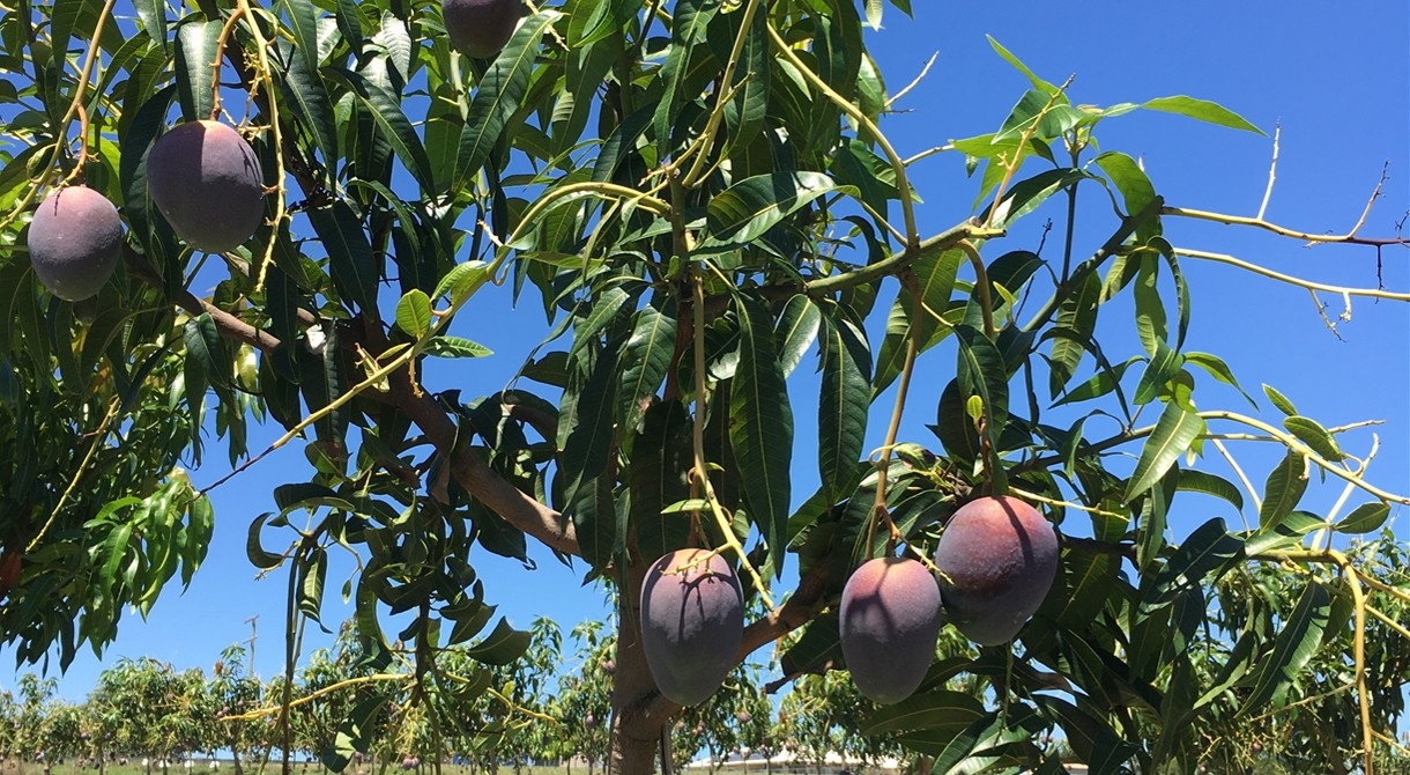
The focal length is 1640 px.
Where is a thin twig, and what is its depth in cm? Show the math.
Position in the image: (860, 122)
Endpoints: (770, 23), (920, 241)
Apparent size = sqrt((920 - 770)^2 + (241 - 23)^2) = 265 px
Real size: about 18.8 cm
Depth = focal length * real size / apparent size = 1640 * 18.8 / 265 = 116.3 cm
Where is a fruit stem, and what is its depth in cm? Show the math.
Position in the image: (700, 441)
Endpoints: (687, 235), (769, 607)
Apparent size = sqrt((769 - 687)^2 + (607 - 235)^2) = 381 px
Real size: about 26.3 cm
Depth = focal length * real size / apparent size = 1640 * 26.3 / 381 = 113.2 cm
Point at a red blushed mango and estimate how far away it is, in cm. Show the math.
Position in the image: (691, 622)
Endpoints: (688, 703), (694, 550)
Apparent size = sqrt((694 - 688)^2 + (703 - 550)^2) = 153 px
Real size: about 10.6 cm
Depth = focal length * real size / apparent size = 1640 * 10.6 / 153 = 113.6 cm
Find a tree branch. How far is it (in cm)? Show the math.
Position in the image: (482, 472)
Endpoints: (390, 382), (580, 555)
Apparent size = sqrt((580 - 390)^2 + (555 - 382)^2) = 257 px
Real size: about 24.7 cm
Depth = focal length * real size / apparent size = 1640 * 24.7 / 257 = 157.6 cm
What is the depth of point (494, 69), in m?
1.360
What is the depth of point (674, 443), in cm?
134.2
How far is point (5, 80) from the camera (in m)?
1.725
